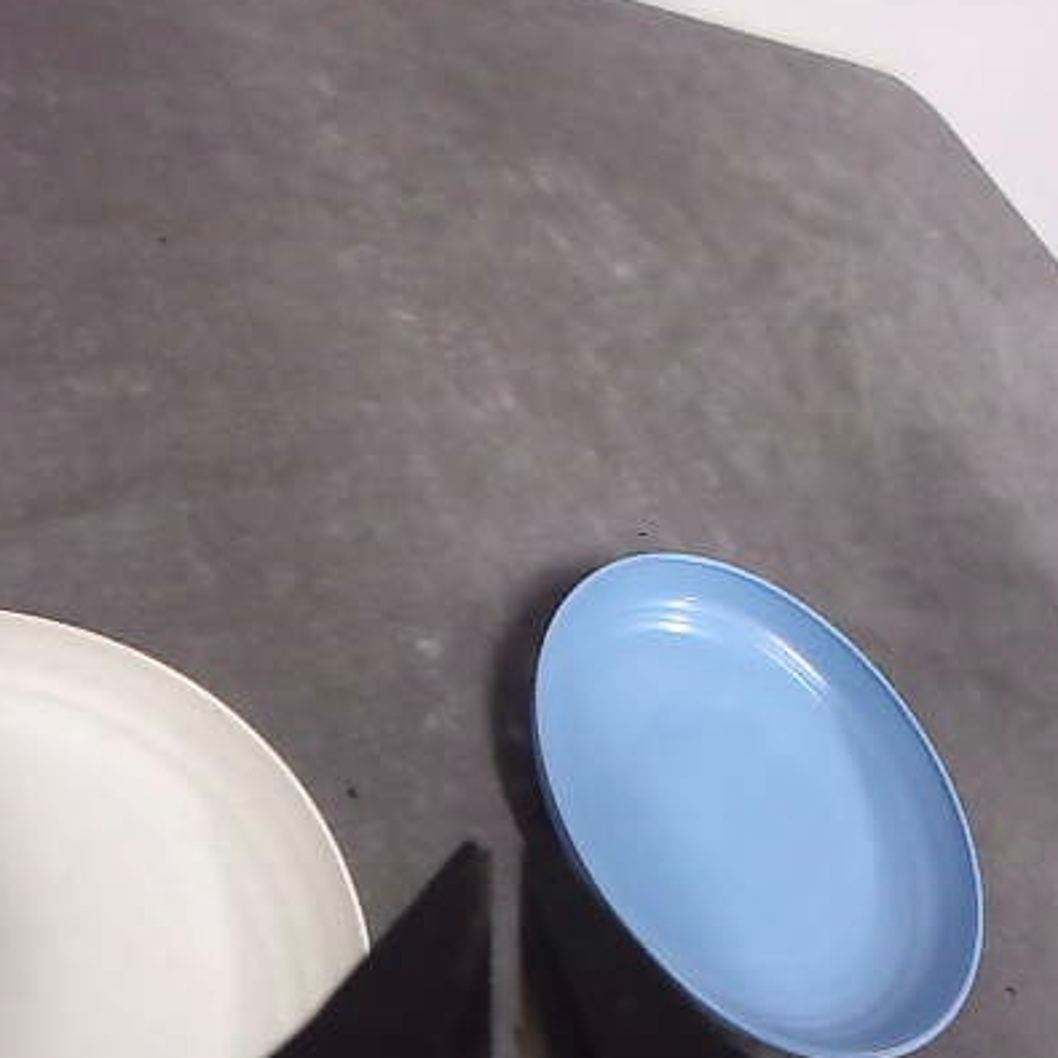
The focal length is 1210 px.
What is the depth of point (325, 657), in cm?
40.4
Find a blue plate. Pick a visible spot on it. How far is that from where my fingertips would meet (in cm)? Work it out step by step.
Where the fingertips would meet: pixel (517, 877), depth ≈ 12.3 cm
Blue plate: pixel (751, 796), depth ≈ 45.6 cm
Ahead = object depth - fingertip depth = 45.6 - 12.3 = 33.3 cm
Right of the fingertips ≈ 9.0 cm
Down from the fingertips ≈ 5.0 cm
Straight-line distance = √(ahead² + right² + down²) = √(33.3² + 9.0² + 5.0²) = 34.9 cm
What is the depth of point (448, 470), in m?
0.488
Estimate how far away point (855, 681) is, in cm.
50.1
